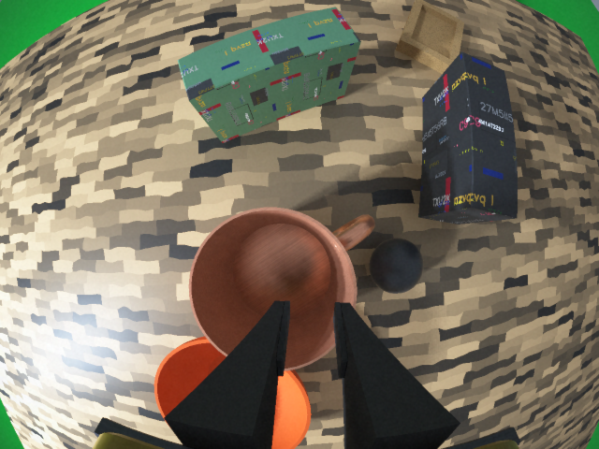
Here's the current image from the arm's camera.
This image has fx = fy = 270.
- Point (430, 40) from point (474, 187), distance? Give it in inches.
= 7.2
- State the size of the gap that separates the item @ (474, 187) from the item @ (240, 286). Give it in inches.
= 2.1
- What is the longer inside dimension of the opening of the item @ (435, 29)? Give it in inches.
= 2.6
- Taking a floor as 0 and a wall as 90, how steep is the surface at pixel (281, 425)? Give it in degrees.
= 57
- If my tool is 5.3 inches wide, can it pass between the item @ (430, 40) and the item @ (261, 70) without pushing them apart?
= no
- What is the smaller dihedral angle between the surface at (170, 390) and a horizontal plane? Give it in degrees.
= 69
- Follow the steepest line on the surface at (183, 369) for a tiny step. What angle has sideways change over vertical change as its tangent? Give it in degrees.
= 36
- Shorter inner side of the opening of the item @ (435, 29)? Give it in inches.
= 1.7
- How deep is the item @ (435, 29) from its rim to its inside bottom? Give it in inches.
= 0.3
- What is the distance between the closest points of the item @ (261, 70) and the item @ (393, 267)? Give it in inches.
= 4.7
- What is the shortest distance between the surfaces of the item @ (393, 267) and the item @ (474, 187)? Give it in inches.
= 1.0
